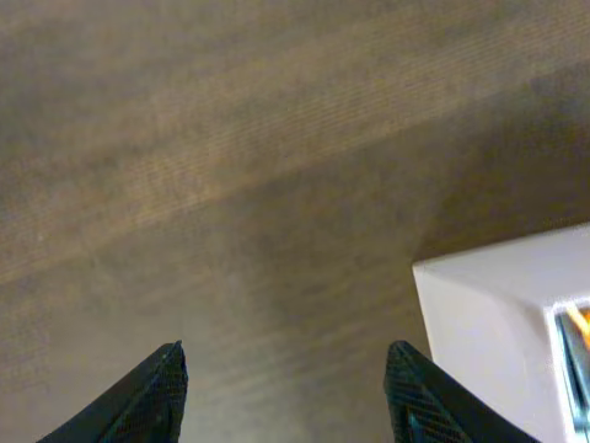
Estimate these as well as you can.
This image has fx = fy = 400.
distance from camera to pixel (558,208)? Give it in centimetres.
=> 20.7 centimetres
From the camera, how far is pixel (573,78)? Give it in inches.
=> 8.2 inches
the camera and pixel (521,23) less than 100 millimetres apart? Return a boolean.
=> False
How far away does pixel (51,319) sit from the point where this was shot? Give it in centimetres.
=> 20.3 centimetres
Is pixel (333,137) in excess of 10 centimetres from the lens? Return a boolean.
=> True
